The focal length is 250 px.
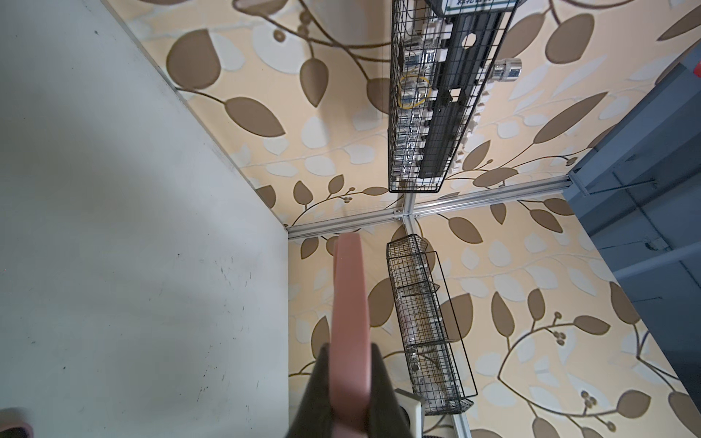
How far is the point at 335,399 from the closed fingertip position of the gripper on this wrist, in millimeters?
32

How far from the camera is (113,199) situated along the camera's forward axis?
10.08 inches

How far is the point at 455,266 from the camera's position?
0.751 metres

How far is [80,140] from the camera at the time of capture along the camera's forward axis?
23.4 centimetres

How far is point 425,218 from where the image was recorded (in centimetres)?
83.4

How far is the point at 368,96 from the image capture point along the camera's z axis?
1.540ft

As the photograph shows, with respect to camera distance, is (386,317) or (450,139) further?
(386,317)

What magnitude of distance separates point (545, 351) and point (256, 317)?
0.723 meters

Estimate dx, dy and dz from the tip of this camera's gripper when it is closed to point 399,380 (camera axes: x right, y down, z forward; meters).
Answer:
(0.132, 0.347, 0.552)

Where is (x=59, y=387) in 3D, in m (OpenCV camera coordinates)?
(-0.227, 0.123, 0.190)

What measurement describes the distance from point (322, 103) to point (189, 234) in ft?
1.028

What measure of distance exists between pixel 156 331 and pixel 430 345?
56.9 centimetres

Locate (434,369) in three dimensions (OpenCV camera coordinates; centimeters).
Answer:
(21.6, 35.6, 62.1)

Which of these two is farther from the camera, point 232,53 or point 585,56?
point 585,56

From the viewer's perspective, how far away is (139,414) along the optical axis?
24.5cm

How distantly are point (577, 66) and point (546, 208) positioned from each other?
1.512 ft

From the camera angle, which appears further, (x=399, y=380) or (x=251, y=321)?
(x=399, y=380)

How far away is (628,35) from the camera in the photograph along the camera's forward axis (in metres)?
0.433

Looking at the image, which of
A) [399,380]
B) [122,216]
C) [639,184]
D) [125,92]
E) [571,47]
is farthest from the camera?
[639,184]

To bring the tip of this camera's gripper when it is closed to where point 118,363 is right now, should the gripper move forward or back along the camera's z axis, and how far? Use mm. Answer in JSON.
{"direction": "forward", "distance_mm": 140}

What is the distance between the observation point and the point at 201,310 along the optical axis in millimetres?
353

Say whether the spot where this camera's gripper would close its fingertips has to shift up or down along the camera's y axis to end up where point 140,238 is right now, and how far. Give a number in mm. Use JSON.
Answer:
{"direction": "up", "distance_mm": 31}

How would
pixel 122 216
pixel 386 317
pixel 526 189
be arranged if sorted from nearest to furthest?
pixel 122 216, pixel 386 317, pixel 526 189

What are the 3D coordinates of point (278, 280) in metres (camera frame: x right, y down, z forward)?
(-0.191, 0.153, 0.651)

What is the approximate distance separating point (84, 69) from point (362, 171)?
50.4cm

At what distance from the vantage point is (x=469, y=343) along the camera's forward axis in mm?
657

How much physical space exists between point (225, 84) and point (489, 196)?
806 mm
